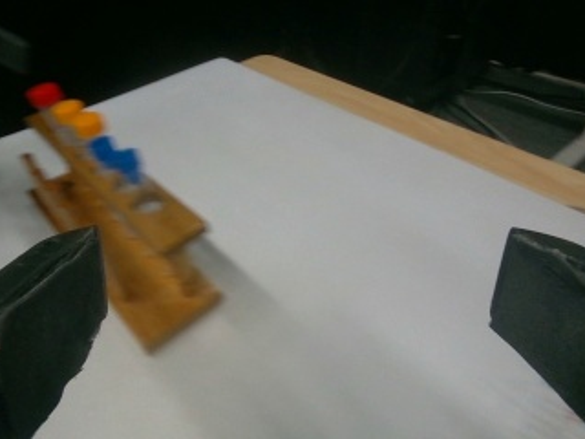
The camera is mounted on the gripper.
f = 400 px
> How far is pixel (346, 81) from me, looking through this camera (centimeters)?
164.1 cm
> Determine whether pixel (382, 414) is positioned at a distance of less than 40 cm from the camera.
Yep
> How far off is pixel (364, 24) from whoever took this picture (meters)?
1.496 m
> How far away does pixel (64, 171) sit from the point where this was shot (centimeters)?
43.2 cm
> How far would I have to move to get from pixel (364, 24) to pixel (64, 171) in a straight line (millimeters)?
1362 mm
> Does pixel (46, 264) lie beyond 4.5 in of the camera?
Nope
